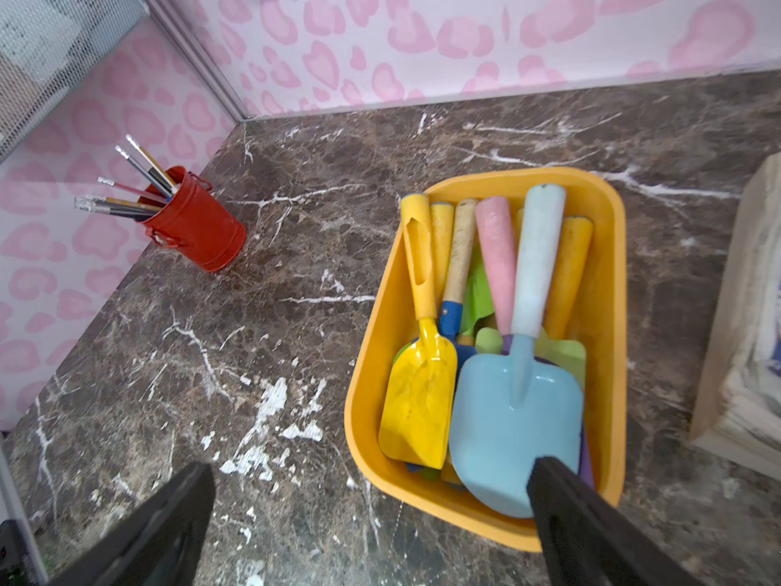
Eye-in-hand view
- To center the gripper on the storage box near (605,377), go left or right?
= right
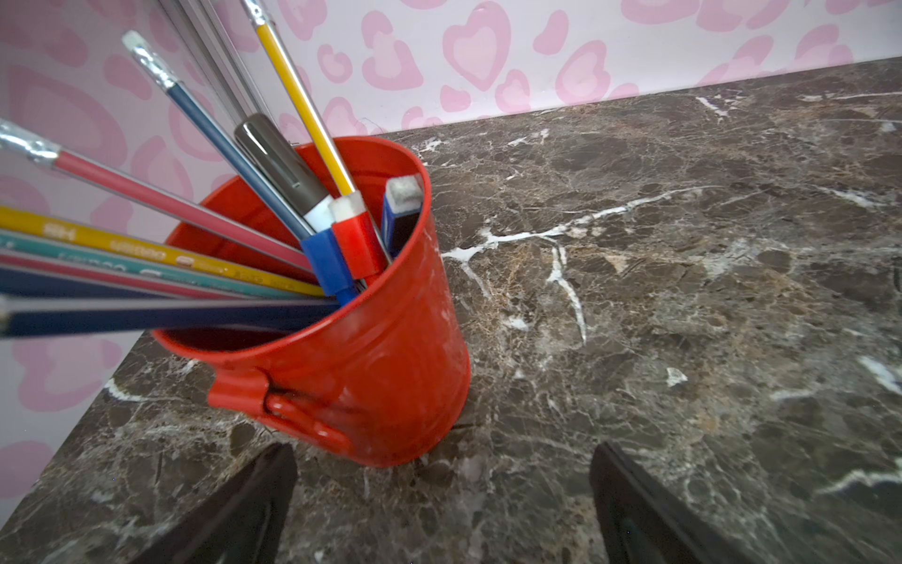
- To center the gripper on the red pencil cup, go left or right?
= left
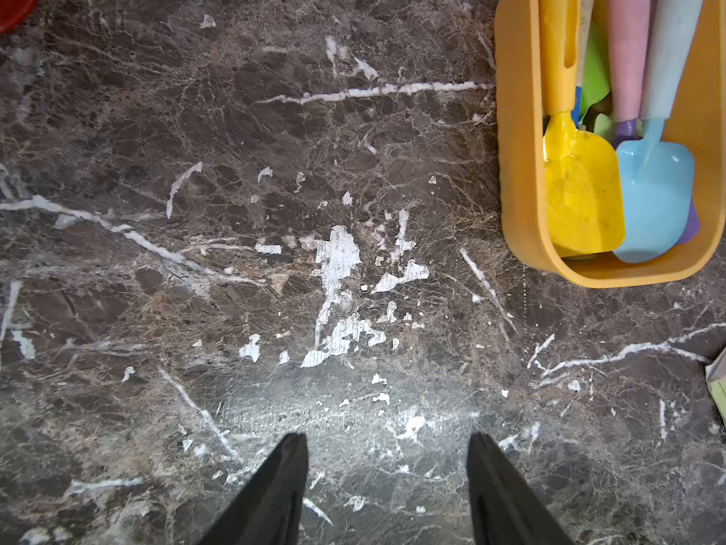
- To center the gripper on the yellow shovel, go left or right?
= right
